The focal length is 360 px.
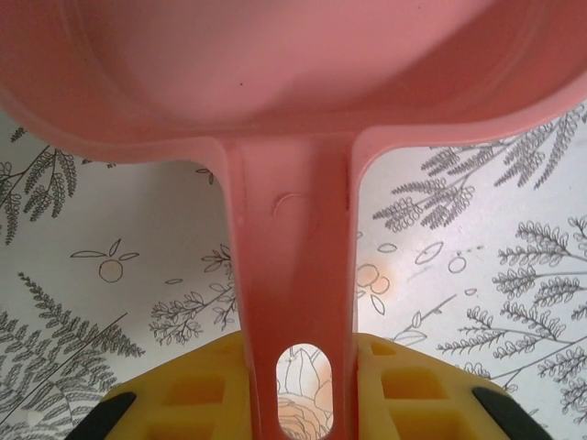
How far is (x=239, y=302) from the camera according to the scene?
7.1 cm

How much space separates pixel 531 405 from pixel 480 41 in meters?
0.136

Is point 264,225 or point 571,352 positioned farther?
point 571,352

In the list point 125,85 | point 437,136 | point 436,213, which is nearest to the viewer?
point 437,136

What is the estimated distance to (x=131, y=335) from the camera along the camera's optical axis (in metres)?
0.127

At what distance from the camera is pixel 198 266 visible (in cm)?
12.2

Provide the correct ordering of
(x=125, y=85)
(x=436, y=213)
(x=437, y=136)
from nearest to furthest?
(x=437, y=136) < (x=125, y=85) < (x=436, y=213)

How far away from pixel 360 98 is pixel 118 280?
0.323 ft

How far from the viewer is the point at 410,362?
7.1 centimetres

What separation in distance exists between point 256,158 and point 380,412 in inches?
1.88

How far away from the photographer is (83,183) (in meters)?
0.114

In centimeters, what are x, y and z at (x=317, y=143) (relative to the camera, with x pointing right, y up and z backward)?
(0.4, 1.4, -6.3)

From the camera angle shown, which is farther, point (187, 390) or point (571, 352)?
point (571, 352)

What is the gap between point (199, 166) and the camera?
114mm

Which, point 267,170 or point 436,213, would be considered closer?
point 267,170

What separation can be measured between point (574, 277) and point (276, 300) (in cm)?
11.8

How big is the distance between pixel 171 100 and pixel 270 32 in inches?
1.31

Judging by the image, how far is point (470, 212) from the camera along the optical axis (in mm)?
120

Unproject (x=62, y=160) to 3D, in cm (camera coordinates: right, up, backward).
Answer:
(-7.4, 1.9, -11.3)

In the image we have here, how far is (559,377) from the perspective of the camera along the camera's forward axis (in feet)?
0.447

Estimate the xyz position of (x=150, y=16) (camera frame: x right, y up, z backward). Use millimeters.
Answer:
(-40, 56, -97)

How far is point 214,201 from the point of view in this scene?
117 mm
